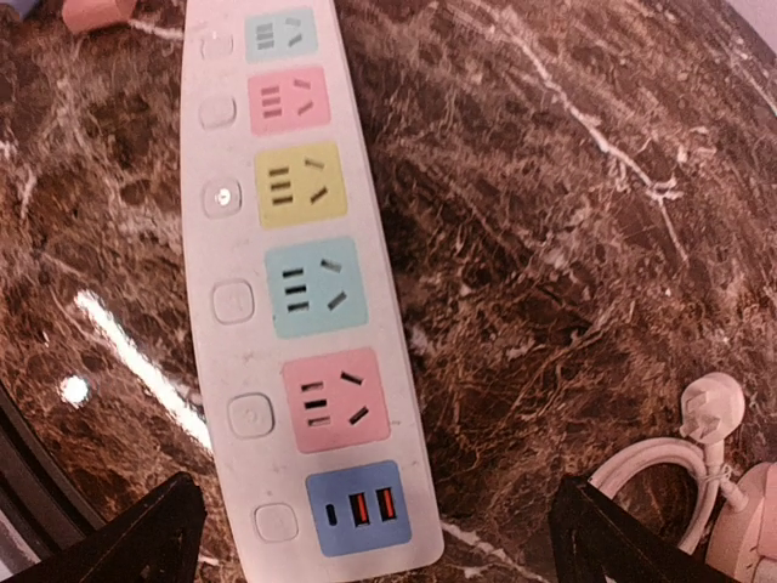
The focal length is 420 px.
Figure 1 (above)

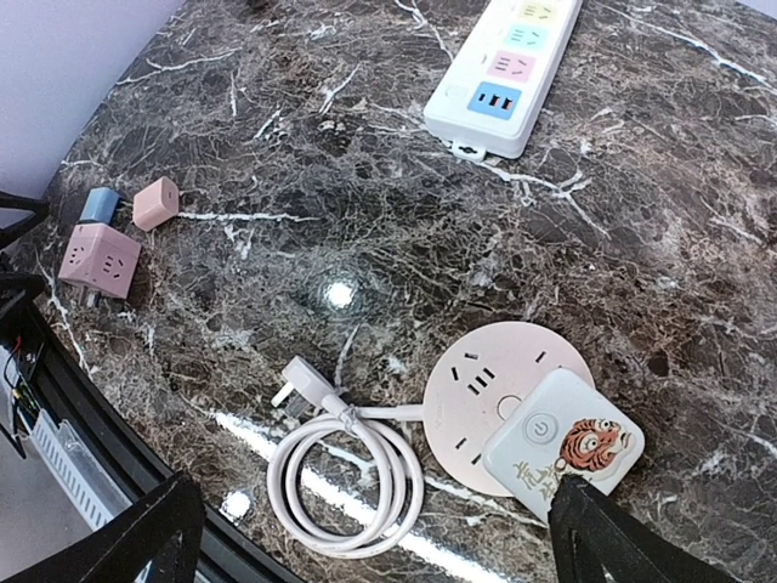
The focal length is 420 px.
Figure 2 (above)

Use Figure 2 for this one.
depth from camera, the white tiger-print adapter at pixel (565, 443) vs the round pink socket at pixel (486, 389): closer
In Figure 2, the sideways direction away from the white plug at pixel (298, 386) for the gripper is right.
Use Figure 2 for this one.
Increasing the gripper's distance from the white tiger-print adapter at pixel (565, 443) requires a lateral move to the left.
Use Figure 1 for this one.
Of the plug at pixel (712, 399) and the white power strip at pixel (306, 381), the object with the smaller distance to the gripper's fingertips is the white power strip.
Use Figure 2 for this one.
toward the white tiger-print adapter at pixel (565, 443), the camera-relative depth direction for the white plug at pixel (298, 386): closer
